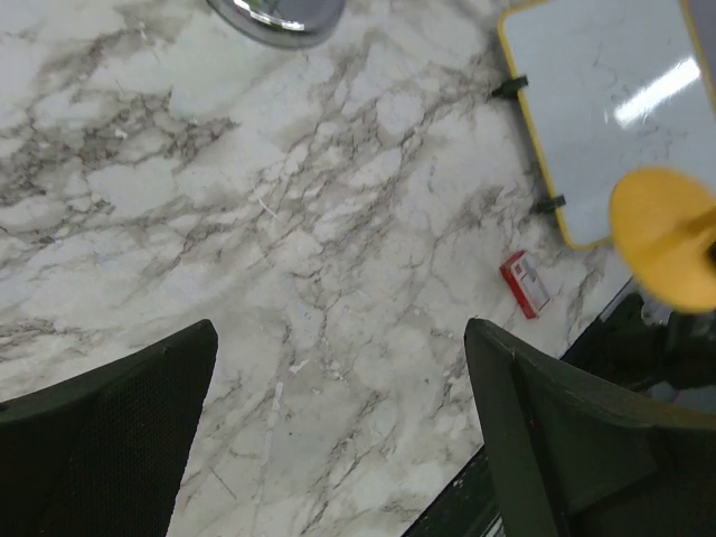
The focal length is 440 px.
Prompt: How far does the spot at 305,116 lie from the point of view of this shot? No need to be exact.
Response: about 40 cm

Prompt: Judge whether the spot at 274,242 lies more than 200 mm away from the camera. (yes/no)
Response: yes

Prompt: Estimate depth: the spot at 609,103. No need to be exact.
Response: about 51 cm

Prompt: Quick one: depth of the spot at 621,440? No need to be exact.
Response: about 6 cm

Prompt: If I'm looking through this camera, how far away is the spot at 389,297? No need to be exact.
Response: about 41 cm

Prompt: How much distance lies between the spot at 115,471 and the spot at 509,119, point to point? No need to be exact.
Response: about 56 cm

